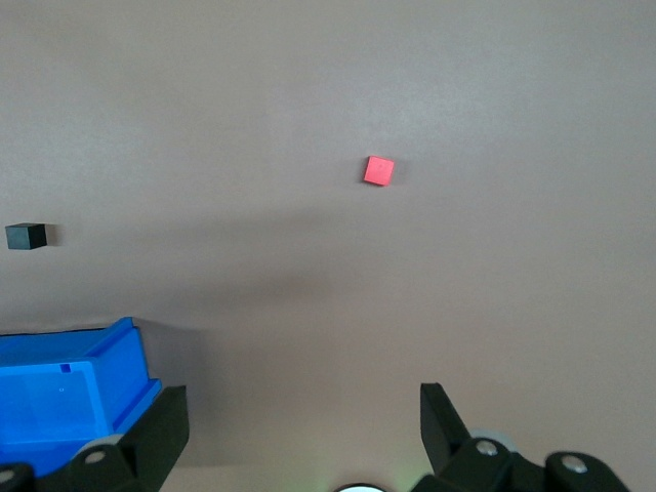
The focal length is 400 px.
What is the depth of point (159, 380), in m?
0.676
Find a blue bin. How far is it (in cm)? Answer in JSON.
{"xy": [76, 388], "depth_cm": 66.7}
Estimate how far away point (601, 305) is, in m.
0.602
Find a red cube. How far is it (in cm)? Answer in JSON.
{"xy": [379, 168], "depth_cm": 54.9}
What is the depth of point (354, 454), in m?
0.690
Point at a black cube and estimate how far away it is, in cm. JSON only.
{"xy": [24, 236], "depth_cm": 58.9}
